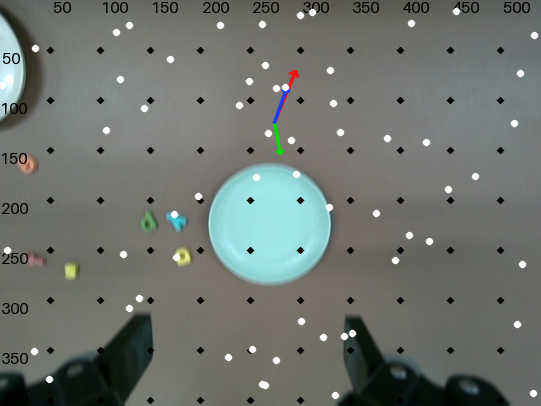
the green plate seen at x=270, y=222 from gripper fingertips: 39 cm
